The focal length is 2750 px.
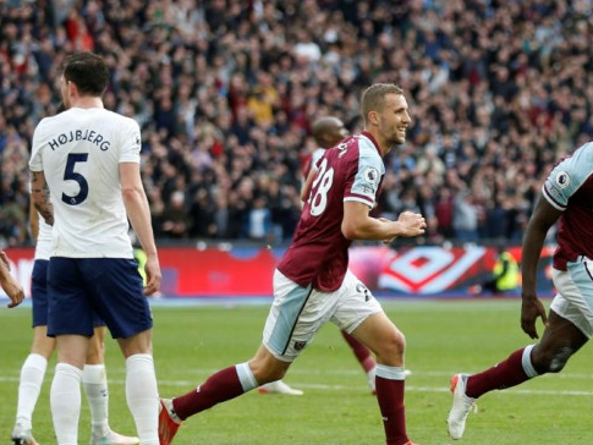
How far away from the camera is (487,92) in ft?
219

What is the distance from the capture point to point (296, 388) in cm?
2859

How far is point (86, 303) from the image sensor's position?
1686cm

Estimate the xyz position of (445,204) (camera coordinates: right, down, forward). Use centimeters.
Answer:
(320, -38, 5884)

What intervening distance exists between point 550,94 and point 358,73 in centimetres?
559

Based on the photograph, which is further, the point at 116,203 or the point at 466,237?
the point at 466,237

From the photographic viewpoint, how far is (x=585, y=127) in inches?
2598

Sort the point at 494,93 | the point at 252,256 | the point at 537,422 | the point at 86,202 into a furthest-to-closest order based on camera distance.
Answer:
the point at 494,93
the point at 252,256
the point at 537,422
the point at 86,202

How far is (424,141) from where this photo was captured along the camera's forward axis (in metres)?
61.7

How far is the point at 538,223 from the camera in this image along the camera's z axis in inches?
699

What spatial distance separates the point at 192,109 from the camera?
187 feet

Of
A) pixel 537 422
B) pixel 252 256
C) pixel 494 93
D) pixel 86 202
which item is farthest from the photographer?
pixel 494 93

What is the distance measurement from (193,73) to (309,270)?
41280 mm

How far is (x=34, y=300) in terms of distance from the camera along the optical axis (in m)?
21.1

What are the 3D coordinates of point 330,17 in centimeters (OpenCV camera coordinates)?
(83, -495, 6642)

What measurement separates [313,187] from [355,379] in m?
12.1

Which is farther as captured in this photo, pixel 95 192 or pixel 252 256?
pixel 252 256

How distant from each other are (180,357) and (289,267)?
16310mm

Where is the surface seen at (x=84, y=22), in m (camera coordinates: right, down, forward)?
(-4.40, -4.16, 57.30)

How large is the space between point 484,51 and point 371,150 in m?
50.9

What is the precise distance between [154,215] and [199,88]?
239 inches

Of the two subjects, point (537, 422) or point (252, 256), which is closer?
point (537, 422)

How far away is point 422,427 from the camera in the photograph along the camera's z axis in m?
22.2
